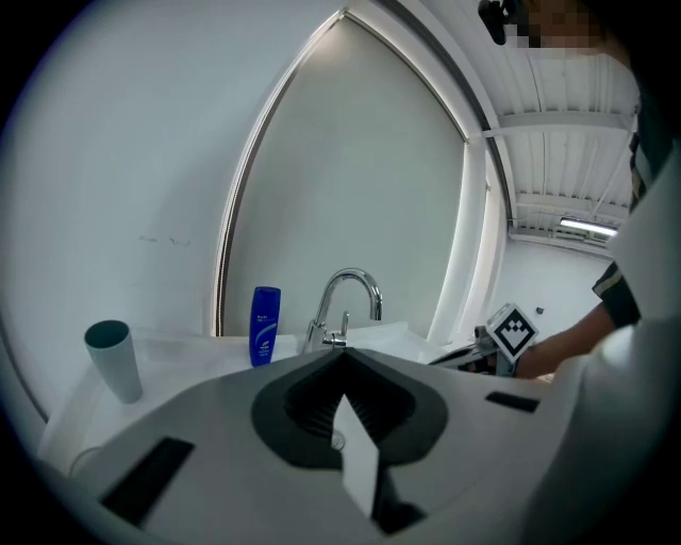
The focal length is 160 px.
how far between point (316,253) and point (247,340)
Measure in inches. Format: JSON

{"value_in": 13}

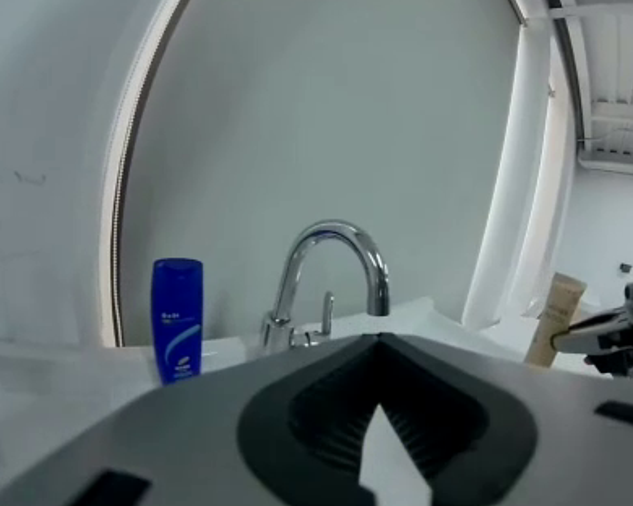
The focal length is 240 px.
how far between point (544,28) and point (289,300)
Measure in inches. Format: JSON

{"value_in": 80}

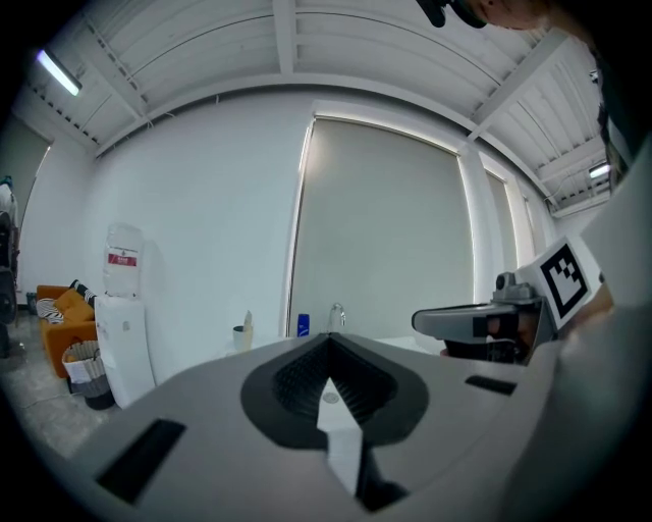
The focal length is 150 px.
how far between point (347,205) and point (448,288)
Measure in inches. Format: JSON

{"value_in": 38}

